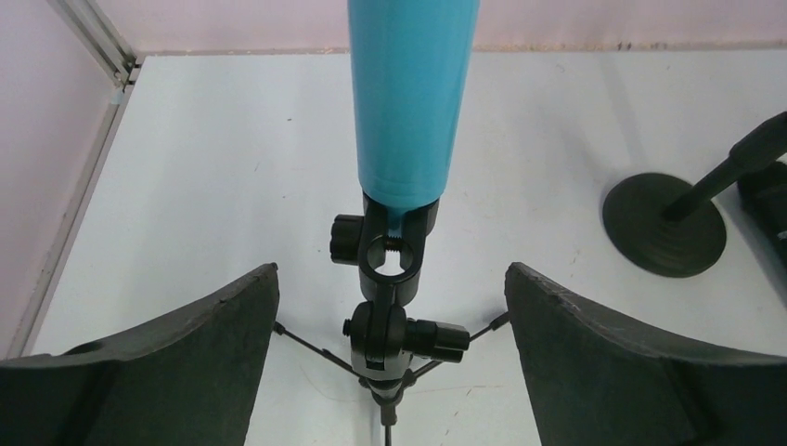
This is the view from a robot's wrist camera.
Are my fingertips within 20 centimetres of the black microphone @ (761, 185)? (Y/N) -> N
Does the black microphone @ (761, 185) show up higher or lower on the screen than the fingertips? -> higher
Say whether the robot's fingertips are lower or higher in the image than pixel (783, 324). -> higher
